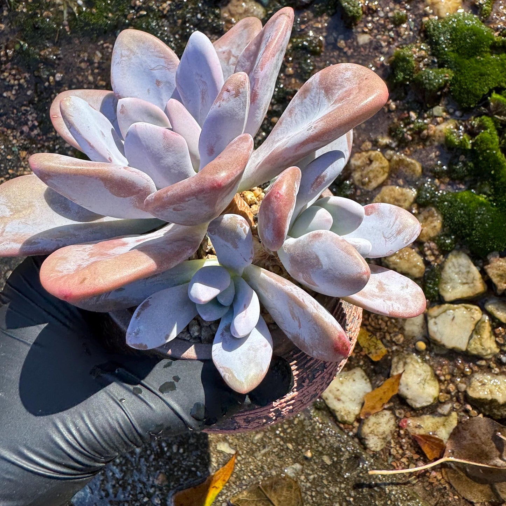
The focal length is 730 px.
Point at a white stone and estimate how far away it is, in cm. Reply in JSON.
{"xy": [347, 394], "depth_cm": 40.2}
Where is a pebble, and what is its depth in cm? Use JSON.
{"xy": [432, 425], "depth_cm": 39.8}
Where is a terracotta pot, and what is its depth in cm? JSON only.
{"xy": [301, 371], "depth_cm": 30.3}
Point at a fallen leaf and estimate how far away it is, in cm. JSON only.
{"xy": [380, 396], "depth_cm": 40.0}
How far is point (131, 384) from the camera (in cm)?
28.9
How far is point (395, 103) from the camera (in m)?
0.393
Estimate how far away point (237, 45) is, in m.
0.290
